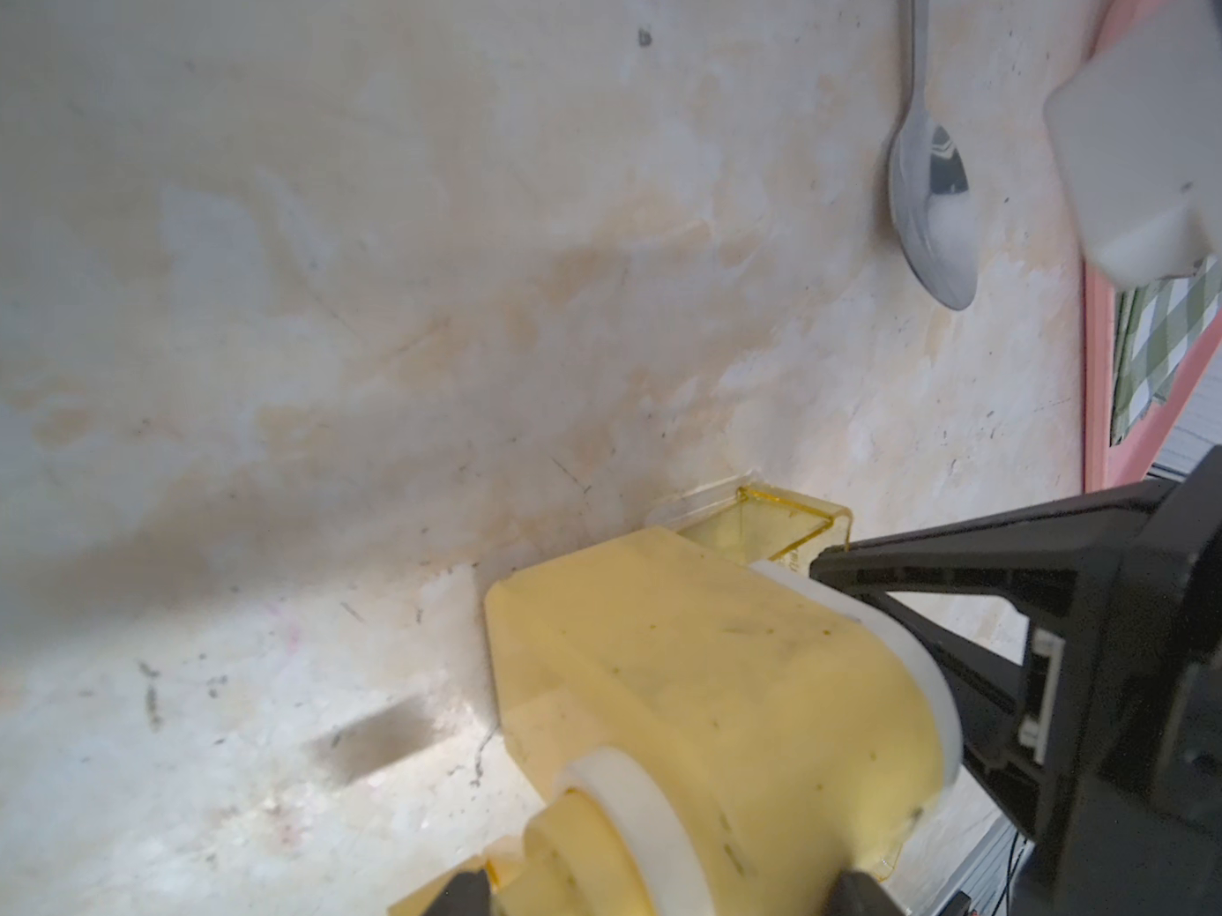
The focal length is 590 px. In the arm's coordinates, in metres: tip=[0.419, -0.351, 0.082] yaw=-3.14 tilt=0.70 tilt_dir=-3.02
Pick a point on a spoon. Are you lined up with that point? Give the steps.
Spoon: at (933, 212)
Spot straight below the gripper: (633, 874)
Offset right in the image: about 0.154 m
Offset up in the image: about 0.099 m
Image right, in the arm's axes = (cos(yaw), sin(yaw)) = (cos(-3.14), sin(-3.14)) = (-1.000, -0.002)
Image up, in the arm's axes = (-sin(yaw), cos(yaw)) = (0.002, -1.000)
Move = offset right * image right + offset up * image up = 0.154 * (-1.000, -0.002) + 0.099 * (0.002, -1.000) = (-0.154, -0.099) m
Target = tip + move = (0.419, -0.351) + (-0.154, -0.099) = (0.265, -0.450) m
Distance to move = sqrt((-0.154)^2 + (-0.099)^2) = 0.183 m
Lined up (within 0.02 m)? 0.183 >= 0.02, so no
